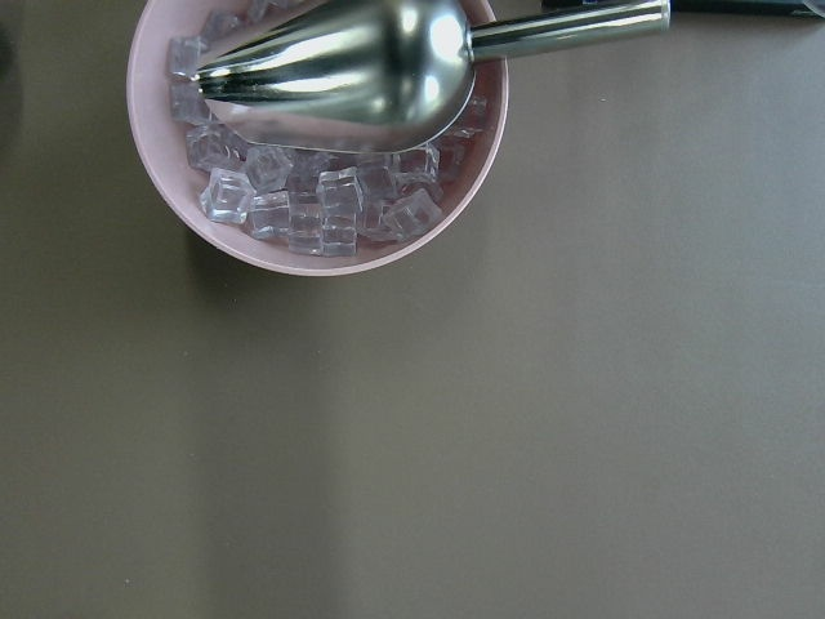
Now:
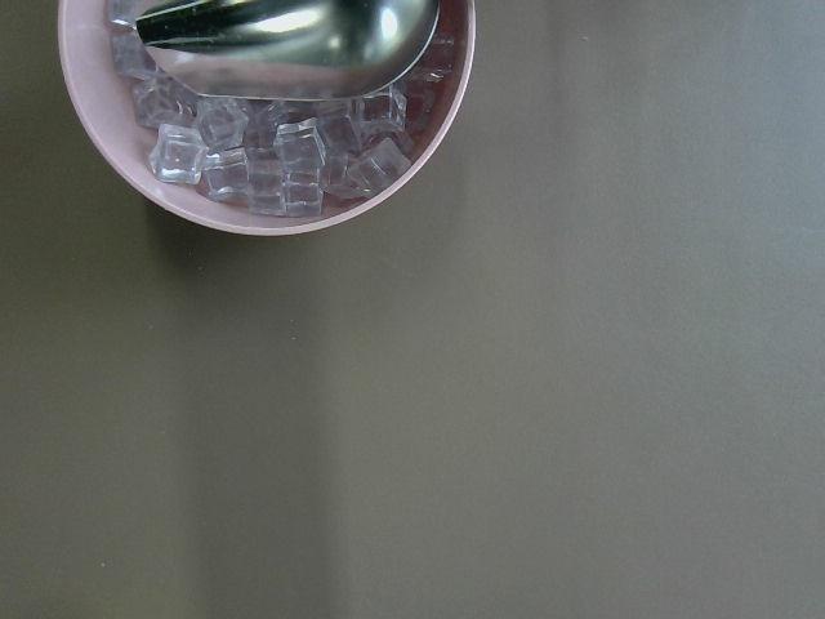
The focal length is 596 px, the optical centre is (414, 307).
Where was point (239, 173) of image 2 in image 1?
[281, 215]
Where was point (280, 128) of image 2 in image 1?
[321, 175]
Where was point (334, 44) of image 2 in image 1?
[378, 104]
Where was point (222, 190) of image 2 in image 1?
[264, 229]
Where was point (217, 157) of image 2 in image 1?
[260, 199]
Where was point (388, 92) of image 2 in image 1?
[424, 147]
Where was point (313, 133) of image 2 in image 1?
[353, 182]
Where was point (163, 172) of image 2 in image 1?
[213, 212]
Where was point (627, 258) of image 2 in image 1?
[636, 305]
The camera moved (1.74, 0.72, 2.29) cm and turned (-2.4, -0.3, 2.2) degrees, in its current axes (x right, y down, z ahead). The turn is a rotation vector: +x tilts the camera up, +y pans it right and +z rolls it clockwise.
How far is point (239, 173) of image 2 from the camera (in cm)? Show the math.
Same point in image 1: (281, 215)
Lens distortion: small
Without the rotation = (281, 215) rotated by (2.4, 0.3, -2.2) degrees = (279, 195)
Parallax in x = 279 − 239 = 40 px
Pixels from centre = 279 − 414 = -135 px
Depth = (focal length × move right − pixels from centre × move ahead) ÷ parallax = (596 × 1.74 − (-135) × 2.29) ÷ 40 = (1037.04 − (-309.15)) ÷ 40 = 1346.19 ÷ 40 = 33.7 cm
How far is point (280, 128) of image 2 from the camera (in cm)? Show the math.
Same point in image 1: (321, 175)
Lens distortion: small
Without the rotation = (321, 175) rotated by (2.4, 0.3, -2.2) degrees = (318, 152)
Parallax in x = 318 − 280 = 38 px
Pixels from centre = 318 − 414 = -96 px
Depth = (focal length × move right − pixels from centre × move ahead) ÷ parallax = (596 × 1.74 − (-96) × 2.29) ÷ 38 = (1037.04 − (-219.84)) ÷ 38 = 1256.88 ÷ 38 = 33.1 cm
